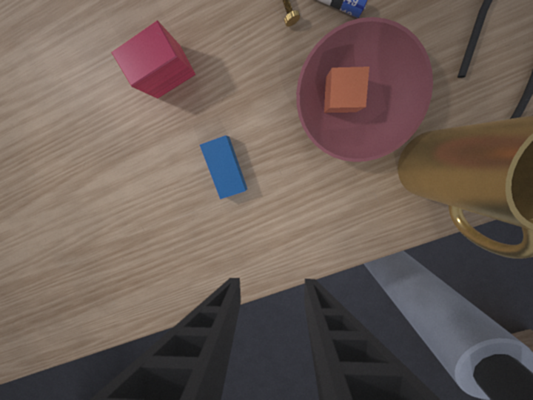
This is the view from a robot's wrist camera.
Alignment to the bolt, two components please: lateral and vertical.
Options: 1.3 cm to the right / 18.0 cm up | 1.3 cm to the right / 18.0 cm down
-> 1.3 cm to the right / 18.0 cm up
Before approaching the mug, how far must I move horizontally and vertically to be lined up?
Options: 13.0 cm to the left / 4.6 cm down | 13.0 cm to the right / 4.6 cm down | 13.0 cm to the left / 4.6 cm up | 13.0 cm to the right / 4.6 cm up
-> 13.0 cm to the right / 4.6 cm up
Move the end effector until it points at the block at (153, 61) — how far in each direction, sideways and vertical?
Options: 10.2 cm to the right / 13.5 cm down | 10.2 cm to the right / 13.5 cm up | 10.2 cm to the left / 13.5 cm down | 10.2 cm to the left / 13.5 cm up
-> 10.2 cm to the left / 13.5 cm up
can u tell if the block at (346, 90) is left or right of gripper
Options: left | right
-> right
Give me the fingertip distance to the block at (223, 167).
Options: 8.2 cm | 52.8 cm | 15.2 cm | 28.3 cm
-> 15.2 cm
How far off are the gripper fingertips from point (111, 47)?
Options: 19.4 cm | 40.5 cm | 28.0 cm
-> 28.0 cm
